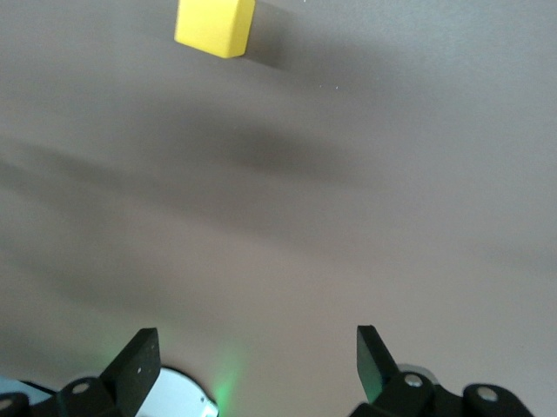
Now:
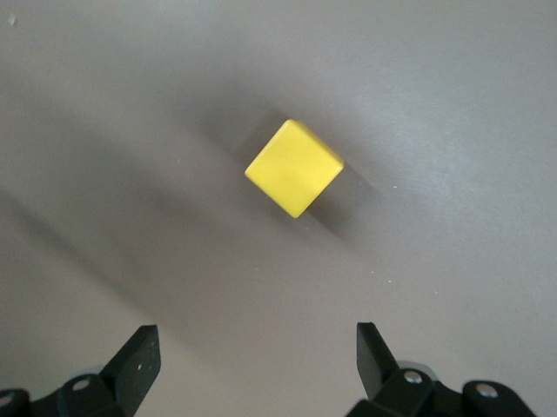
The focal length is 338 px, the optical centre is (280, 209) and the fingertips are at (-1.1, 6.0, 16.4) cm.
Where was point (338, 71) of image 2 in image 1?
out of view
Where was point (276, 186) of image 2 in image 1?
[202, 38]
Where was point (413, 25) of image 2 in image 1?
out of view
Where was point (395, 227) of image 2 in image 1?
[322, 38]
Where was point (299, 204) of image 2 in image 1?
[225, 45]
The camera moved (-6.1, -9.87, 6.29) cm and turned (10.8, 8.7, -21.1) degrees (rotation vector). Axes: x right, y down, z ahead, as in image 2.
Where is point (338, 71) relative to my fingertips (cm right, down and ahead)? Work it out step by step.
Match in image 1: out of view, so can't triangulate
Depth by eye: about 25.9 cm
Right of the camera = (x - centre x) * depth / focal length = (338 - 280) * 25.9 / 338 = 4.4 cm
Down from the camera = (y - centre y) * depth / focal length = (71 - 209) * 25.9 / 338 = -10.6 cm
From the fingertips = (right, down, depth) - fingertips = (4.4, -10.6, 25.9) - (-1.1, 6.0, 16.4) = (5.5, -16.6, 9.5) cm
Between the fingers? no
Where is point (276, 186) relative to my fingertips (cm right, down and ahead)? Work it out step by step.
Match in image 1: (202, 38)
Lens distortion: small
With the camera's turn undone = (202, 38) rotated by (-10.8, -8.7, 21.1) degrees = (209, 82)
Parallax in y = 82 - 186 = -104 px
Pixels from centre = 82 - 209 = -127 px
Depth = (focal length * move down - pixels from centre * move ahead) / parallax = (338 * (-9.87) - (-127) * 6.29) / (-104) = (-3336.06 - (-798.83)) / (-104) = -2537.23 / (-104) = 24.4 cm
Right of the camera = (x - centre x) * depth / focal length = (276 - 280) * 24.4 / 338 = -0.3 cm
Down from the camera = (y - centre y) * depth / focal length = (186 - 209) * 24.4 / 338 = -1.7 cm
From the fingertips = (right, down, depth) - fingertips = (-0.3, -1.7, 24.4) - (-1.1, 6.0, 16.4) = (0.8, -7.7, 8.0) cm
Between the fingers? no
